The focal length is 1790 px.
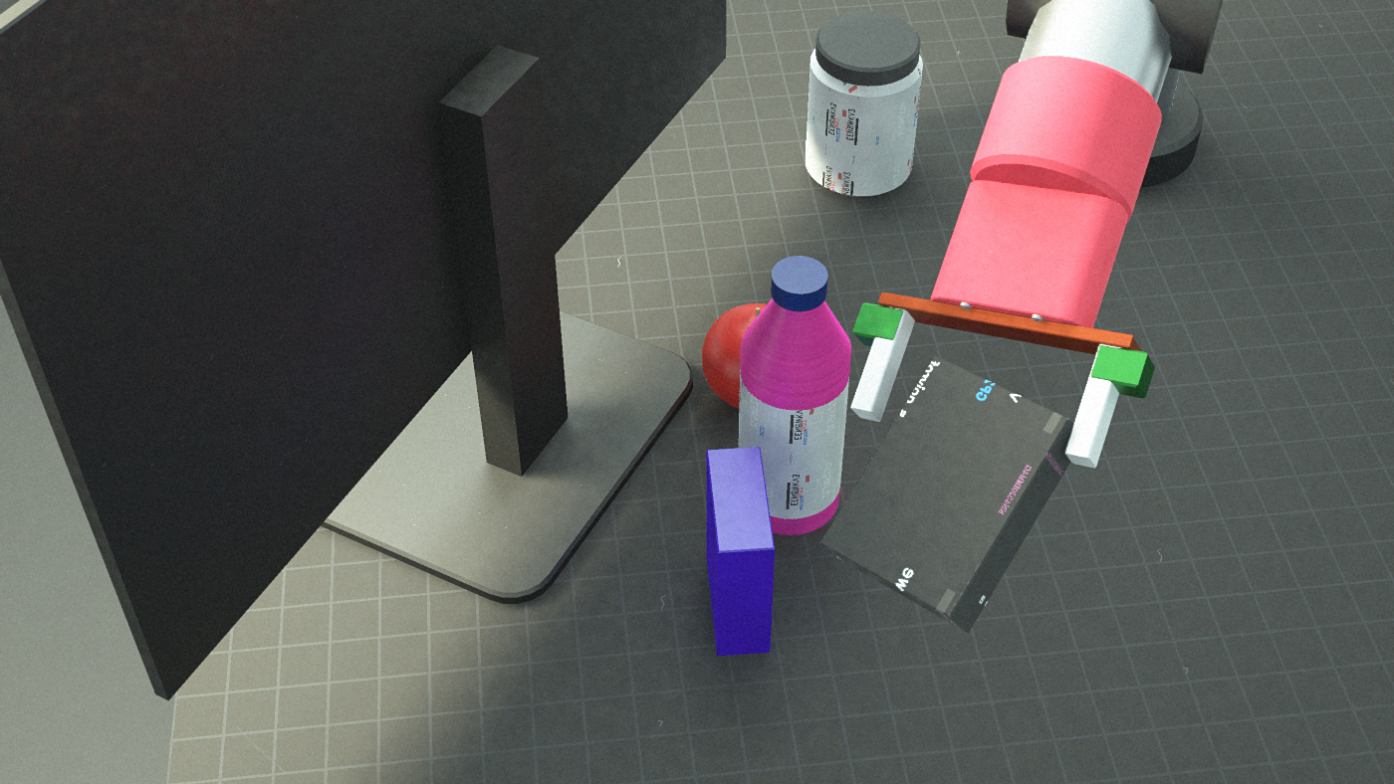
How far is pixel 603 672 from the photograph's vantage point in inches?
39.01

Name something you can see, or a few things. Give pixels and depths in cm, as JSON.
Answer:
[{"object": "box", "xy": [739, 550], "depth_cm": 93.2}, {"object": "jar", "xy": [863, 102], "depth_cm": 120.6}]

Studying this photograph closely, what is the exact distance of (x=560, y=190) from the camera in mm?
1053

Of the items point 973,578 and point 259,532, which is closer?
point 973,578

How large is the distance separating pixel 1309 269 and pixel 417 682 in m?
0.663

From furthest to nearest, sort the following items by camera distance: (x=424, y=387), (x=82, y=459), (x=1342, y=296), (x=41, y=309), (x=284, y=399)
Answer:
(x=1342, y=296) → (x=424, y=387) → (x=284, y=399) → (x=82, y=459) → (x=41, y=309)

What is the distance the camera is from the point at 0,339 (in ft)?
7.604

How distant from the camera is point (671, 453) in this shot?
110.4 cm

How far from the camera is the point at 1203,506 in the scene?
107.2cm

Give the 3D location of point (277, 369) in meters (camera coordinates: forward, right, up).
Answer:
(0.843, -0.198, 0.011)

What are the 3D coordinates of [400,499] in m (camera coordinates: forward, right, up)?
(1.065, -0.176, -0.064)

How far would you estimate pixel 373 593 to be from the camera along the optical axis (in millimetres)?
1029

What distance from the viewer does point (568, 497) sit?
1066 mm

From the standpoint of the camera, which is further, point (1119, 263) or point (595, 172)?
point (1119, 263)

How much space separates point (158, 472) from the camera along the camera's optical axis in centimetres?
78.5

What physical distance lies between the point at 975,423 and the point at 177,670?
0.396 meters

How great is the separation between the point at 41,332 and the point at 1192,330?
2.488 ft

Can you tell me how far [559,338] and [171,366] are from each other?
1.065 ft
